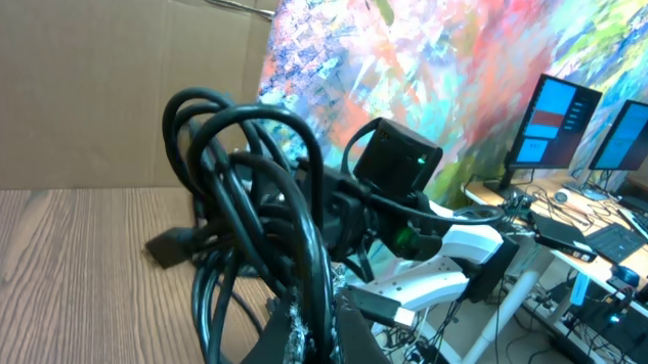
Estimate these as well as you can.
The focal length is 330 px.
Operator: Is the spot at x=150, y=152 farther from the camera than the spot at x=627, y=232, or is it the other way around?
Robot: spot at x=627, y=232
Operator: Is the spot at x=464, y=334 farther from the camera than the spot at x=448, y=75, or is it the other way around?
Robot: spot at x=464, y=334
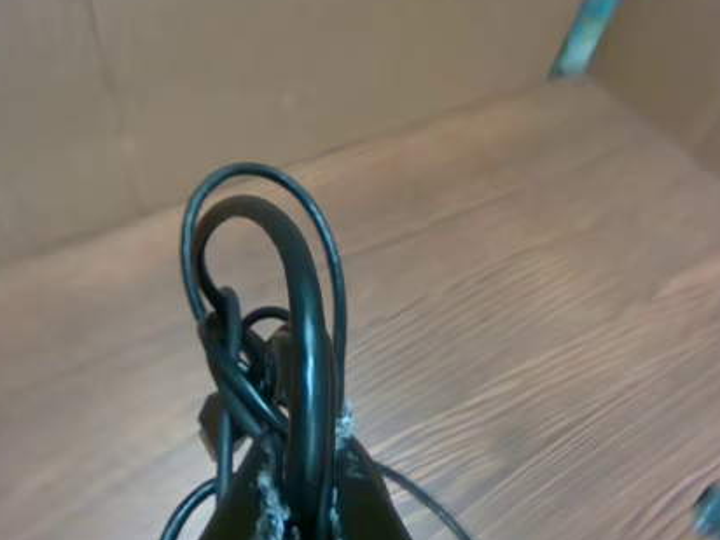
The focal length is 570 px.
Operator: Is the spot at x=147, y=7 farther from the camera than the spot at x=249, y=294, or is it the other way around?
Robot: spot at x=249, y=294
Operator: Is the spot at x=448, y=486 farther from the camera than the spot at x=102, y=273, or is it the other way around?
Robot: spot at x=102, y=273
